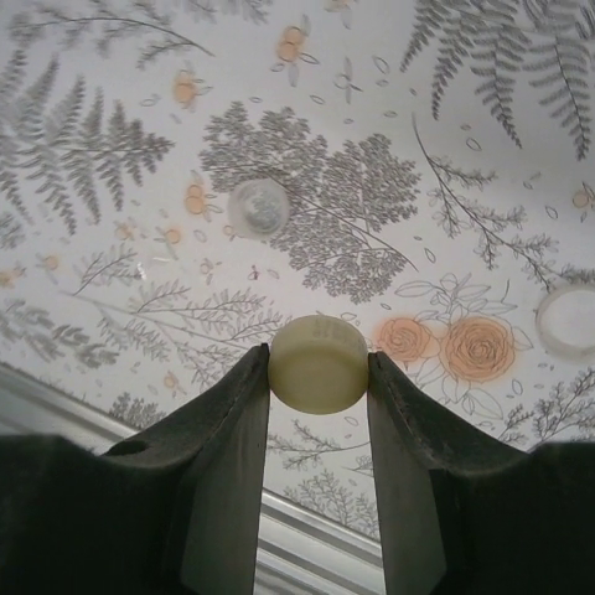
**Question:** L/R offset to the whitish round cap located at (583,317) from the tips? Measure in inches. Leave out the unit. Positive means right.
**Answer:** 5.4

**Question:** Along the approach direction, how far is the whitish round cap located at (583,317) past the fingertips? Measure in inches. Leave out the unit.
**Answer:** 2.9

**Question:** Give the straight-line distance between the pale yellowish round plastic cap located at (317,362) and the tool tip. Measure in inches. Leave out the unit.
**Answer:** 0.6

